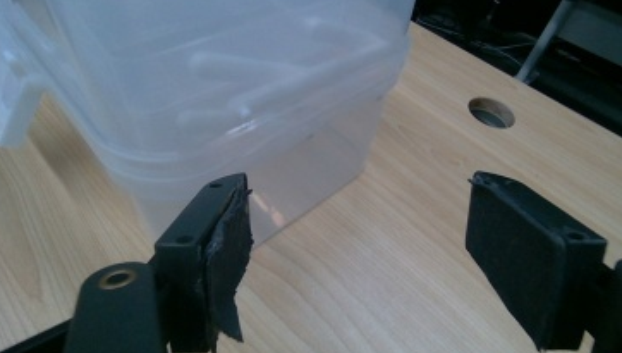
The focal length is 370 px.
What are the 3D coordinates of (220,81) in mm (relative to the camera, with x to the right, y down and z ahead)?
(-36, -38, 153)

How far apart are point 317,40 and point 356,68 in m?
0.03

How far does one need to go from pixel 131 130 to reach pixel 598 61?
2055 mm

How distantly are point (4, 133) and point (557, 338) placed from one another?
27.5 cm

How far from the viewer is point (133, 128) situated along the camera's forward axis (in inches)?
5.61

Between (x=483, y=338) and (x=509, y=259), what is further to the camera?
(x=483, y=338)

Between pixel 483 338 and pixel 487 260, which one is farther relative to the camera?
pixel 483 338

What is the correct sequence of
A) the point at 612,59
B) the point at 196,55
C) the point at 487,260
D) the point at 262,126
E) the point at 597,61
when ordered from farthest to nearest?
the point at 597,61, the point at 612,59, the point at 262,126, the point at 196,55, the point at 487,260

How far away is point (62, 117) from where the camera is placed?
315mm

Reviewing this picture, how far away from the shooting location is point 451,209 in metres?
0.29

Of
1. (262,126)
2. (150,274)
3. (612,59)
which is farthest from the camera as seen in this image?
(612,59)

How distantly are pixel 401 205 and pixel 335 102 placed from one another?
0.12 meters

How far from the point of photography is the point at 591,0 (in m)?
1.32

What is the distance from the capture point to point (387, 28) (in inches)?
7.71

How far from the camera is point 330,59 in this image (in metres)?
0.18

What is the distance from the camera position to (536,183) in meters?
0.32

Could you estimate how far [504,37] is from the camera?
1.80 meters

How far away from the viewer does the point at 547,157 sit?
0.34 meters

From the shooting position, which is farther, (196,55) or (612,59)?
(612,59)

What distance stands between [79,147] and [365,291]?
0.24 metres

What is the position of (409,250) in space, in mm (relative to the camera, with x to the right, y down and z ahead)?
(69, 52, 260)

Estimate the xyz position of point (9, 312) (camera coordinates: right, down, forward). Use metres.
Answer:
(-0.166, 0.075, 0.214)

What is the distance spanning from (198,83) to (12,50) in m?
0.14
